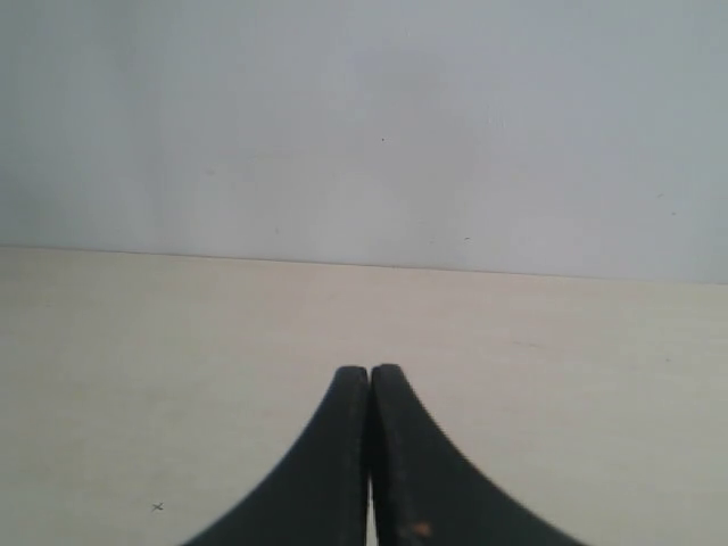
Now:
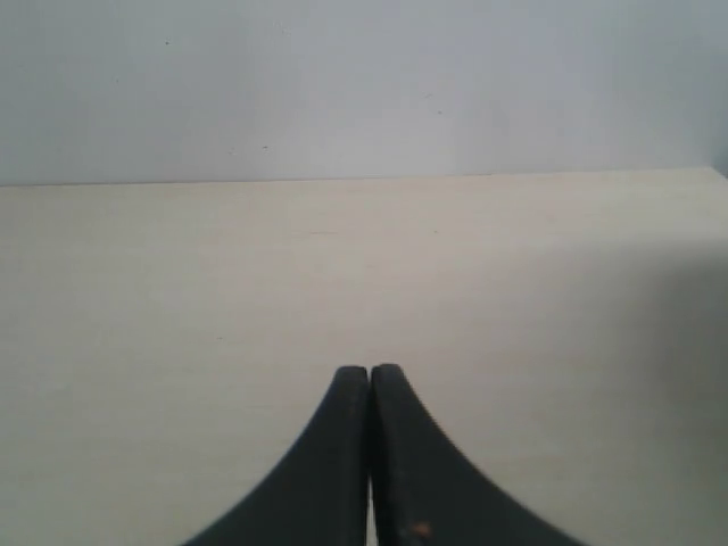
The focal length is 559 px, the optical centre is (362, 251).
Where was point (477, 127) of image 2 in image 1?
[719, 233]
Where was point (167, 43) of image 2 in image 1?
[385, 141]
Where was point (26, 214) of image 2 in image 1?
[247, 290]
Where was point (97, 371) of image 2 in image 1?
hidden
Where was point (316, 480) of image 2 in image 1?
on the gripper
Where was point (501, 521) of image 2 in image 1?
on the gripper
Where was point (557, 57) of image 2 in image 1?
out of view
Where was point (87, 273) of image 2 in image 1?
[298, 365]
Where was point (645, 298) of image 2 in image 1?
out of view
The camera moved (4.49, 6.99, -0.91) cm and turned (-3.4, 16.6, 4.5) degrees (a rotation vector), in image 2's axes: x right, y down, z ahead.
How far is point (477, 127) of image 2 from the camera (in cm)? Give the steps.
Match in image 1: (719, 233)
Lens distortion: small
Without the rotation = (719, 233) rotated by (3.4, -16.6, -4.5) degrees = (520, 185)
Shift in y = 185 - 127 = 58 px
Pixels from centre = 185 - 251 = -66 px
Depth = (focal length * move down - pixels from centre * move ahead) / shift = (559 * 6.99 - (-66) * (-0.91)) / 58 = (3907.41 - 60.06) / 58 = 3847.35 / 58 = 66.3 cm
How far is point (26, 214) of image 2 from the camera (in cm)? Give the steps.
Match in image 1: (247, 290)
Lens distortion: small
Without the rotation = (247, 290) rotated by (3.4, -16.6, -4.5) degrees = (65, 276)
Shift in y = 276 - 214 = 62 px
Pixels from centre = 276 - 251 = 25 px
Depth = (focal length * move down - pixels from centre * move ahead) / shift = (559 * 6.99 - 25 * (-0.91)) / 62 = (3907.41 - (-22.75)) / 62 = 3930.16 / 62 = 63.4 cm
